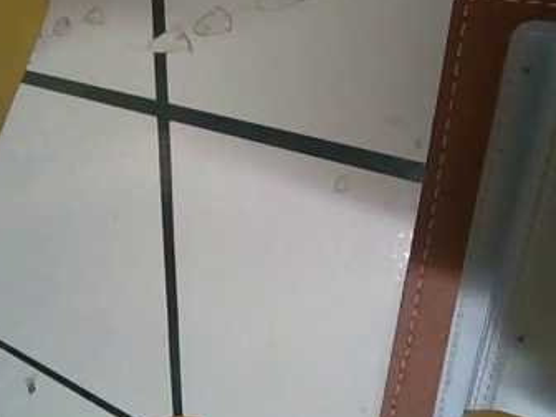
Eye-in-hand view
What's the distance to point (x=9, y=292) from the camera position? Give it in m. about 0.222 meters
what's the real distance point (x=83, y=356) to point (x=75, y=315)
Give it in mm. about 15 millimeters
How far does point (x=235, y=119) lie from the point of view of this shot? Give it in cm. about 13.9 centimeters
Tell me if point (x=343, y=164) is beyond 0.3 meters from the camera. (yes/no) no
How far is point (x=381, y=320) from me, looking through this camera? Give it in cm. about 13.2 centimeters
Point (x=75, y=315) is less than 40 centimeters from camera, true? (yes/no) yes
